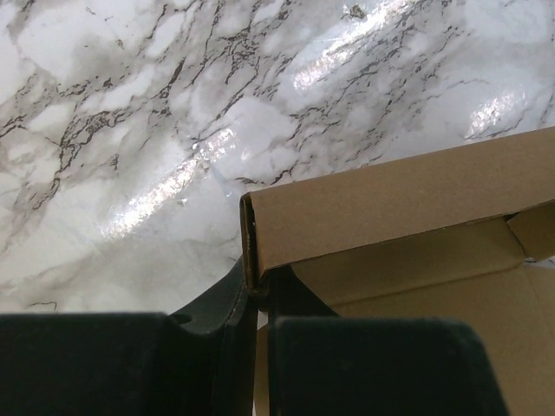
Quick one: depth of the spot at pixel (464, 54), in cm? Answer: 15.6 centimetres.
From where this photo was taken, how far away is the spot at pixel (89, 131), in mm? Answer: 160 millimetres.
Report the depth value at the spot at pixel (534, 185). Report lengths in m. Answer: It's 0.085 metres away.
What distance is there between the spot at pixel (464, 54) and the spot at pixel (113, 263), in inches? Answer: Somewhere around 7.8 inches.
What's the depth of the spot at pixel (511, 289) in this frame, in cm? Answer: 16.2 centimetres from the camera.
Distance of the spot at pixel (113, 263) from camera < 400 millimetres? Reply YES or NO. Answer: YES.
